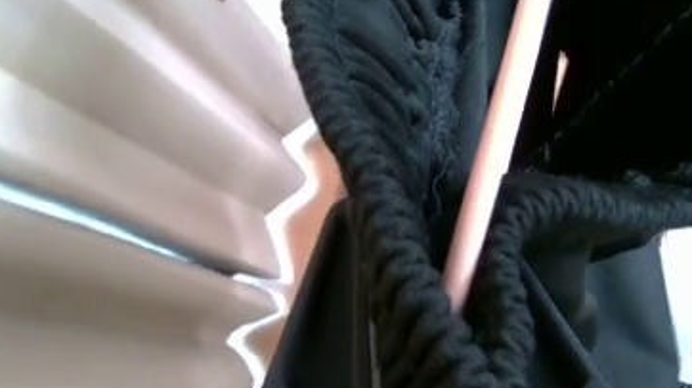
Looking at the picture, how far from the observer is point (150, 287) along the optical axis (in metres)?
0.932

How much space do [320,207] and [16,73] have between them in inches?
29.22

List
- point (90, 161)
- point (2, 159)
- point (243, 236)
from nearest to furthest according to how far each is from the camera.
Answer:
point (2, 159) < point (90, 161) < point (243, 236)

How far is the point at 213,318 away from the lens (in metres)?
1.153

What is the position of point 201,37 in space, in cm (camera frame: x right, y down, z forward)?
(-22.2, -24.1, 98.8)

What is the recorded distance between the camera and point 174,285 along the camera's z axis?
3.163 ft

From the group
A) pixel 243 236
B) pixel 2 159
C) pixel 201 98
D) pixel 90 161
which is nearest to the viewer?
pixel 2 159

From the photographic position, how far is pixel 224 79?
109.7 cm

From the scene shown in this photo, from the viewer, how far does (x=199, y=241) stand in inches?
38.77

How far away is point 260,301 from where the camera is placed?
1.213 metres

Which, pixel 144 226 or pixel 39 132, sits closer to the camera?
pixel 39 132

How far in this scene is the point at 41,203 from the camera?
697 mm

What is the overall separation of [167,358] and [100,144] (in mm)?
401

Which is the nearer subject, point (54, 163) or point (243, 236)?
point (54, 163)

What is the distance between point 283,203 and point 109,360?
0.547 metres

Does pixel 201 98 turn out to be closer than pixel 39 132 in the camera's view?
No

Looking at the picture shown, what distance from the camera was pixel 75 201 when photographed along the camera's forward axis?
73.6cm

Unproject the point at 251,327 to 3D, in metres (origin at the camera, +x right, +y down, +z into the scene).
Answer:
(-0.199, 0.284, 1.302)

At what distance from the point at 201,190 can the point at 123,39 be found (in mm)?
346

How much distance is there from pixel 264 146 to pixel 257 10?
0.257 metres

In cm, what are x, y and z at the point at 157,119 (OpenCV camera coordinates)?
(-26.7, -10.5, 90.5)

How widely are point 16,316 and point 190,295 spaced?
303 mm

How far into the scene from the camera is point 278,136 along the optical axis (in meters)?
1.313
